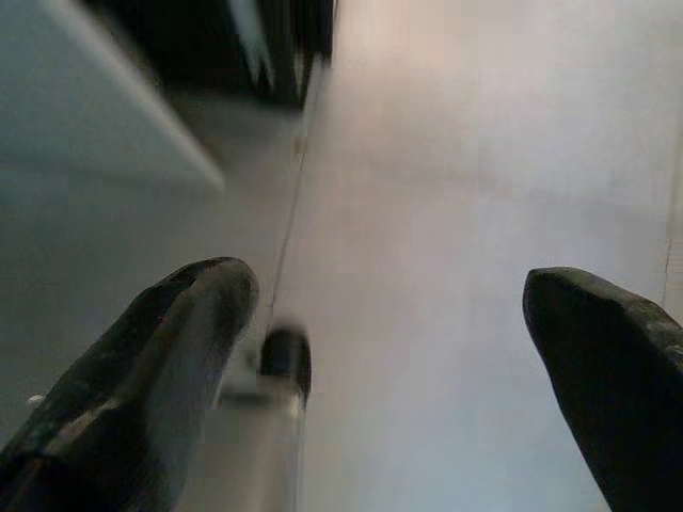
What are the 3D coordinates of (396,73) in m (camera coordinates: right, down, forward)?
(0.085, -0.277, 0.672)

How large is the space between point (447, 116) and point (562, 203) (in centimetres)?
22.4

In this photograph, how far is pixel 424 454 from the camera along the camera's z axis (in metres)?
0.643

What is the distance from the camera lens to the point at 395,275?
64.7 centimetres

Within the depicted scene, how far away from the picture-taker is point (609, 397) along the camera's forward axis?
0.072 meters

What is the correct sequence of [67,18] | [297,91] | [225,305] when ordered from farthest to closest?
1. [297,91]
2. [67,18]
3. [225,305]

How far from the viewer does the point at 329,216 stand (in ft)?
2.138

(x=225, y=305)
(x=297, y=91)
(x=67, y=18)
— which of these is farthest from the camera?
(x=297, y=91)

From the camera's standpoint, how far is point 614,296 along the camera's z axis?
0.075 metres

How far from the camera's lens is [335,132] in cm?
66.1

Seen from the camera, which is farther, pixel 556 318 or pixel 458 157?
pixel 458 157

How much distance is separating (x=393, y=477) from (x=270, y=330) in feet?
0.933

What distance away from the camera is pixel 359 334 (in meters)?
0.642

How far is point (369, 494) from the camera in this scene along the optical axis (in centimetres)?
63.8

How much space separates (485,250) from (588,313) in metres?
0.603

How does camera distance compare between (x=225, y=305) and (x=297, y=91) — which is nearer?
(x=225, y=305)

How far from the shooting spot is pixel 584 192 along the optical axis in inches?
26.61

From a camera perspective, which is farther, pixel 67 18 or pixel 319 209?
pixel 319 209

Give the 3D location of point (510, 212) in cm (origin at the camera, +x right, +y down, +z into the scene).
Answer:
(26.0, -5.9, 66.4)

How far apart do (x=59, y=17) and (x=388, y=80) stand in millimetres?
488

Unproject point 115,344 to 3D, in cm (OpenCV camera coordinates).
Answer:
(-3.3, 1.4, 6.3)

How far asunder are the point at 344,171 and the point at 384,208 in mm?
84

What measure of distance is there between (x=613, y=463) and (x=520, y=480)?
68.7cm
